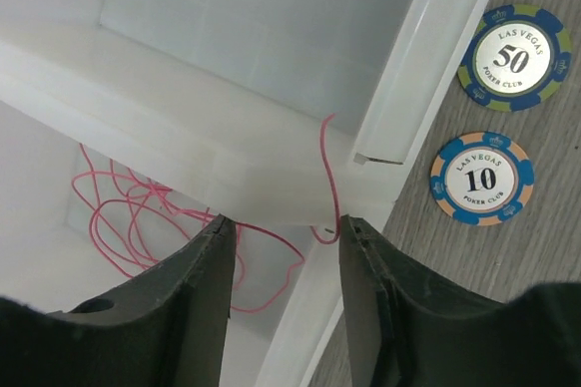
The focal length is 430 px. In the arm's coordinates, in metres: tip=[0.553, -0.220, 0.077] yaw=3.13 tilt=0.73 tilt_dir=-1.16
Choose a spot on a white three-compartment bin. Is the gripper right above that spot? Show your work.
White three-compartment bin: pixel (168, 46)
Where the gripper would land: (335, 185)
Gap right in the image ~ -0.082 m
Gap up in the image ~ 0.064 m
Image right, in the arm's axes = (cos(yaw), sin(yaw)) = (cos(3.13), sin(3.13)) = (-1.000, 0.012)
Image up, in the arm's axes = (-sin(yaw), cos(yaw)) = (-0.012, -1.000)
Move = gap right * image right + gap up * image up = -0.082 * (-1.000, 0.012) + 0.064 * (-0.012, -1.000) = (0.081, -0.065) m
Goal = tip + move = (0.553, -0.220) + (0.081, -0.065) = (0.634, -0.285) m
Distance to move = sqrt(0.081**2 + (-0.065)**2) = 0.104 m
Lined up (within 0.02 m)? 0.104 >= 0.02, so no
